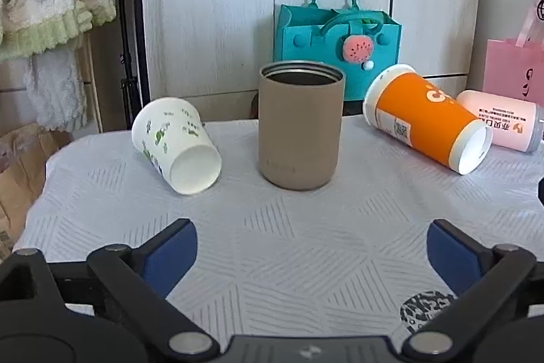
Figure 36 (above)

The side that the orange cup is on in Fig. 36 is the right.
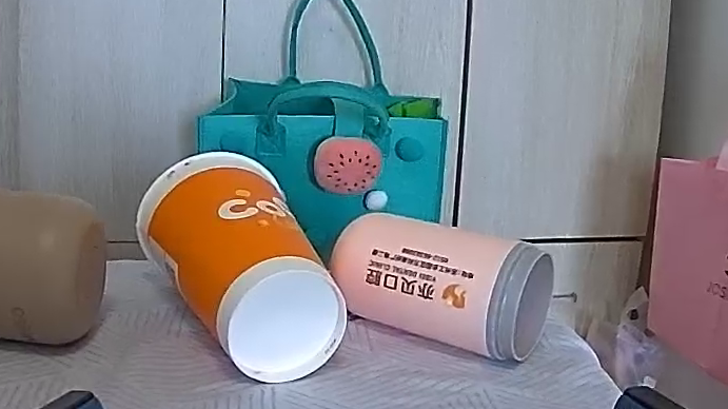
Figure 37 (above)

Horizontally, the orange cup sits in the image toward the left.
